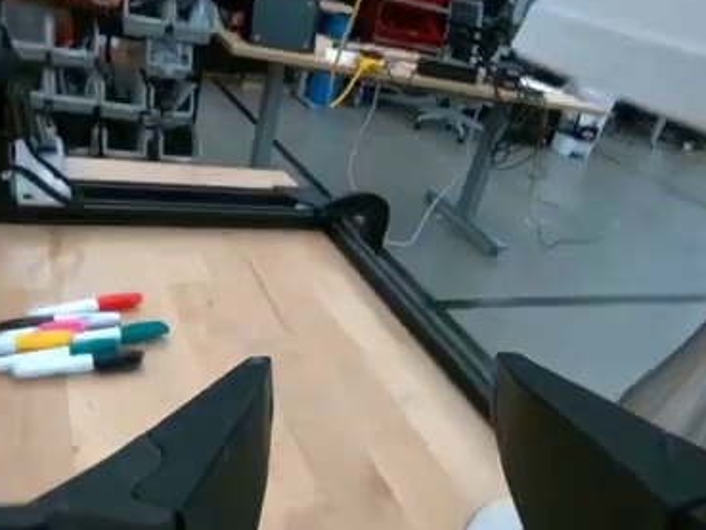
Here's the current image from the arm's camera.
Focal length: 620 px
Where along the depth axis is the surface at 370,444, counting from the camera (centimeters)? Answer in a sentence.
The estimated depth of the surface at 370,444 from the camera is 42.0 cm.
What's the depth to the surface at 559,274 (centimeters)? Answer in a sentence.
The surface at 559,274 lies at roughly 293.0 cm from the camera.
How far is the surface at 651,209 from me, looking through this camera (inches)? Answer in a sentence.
Seen from the camera, the surface at 651,209 lies at a depth of 169.1 in.
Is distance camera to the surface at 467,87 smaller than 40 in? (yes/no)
no
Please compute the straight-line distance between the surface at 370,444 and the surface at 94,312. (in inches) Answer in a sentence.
The surface at 370,444 and the surface at 94,312 sit about 9.1 in from each other.
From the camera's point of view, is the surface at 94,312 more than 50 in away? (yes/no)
no
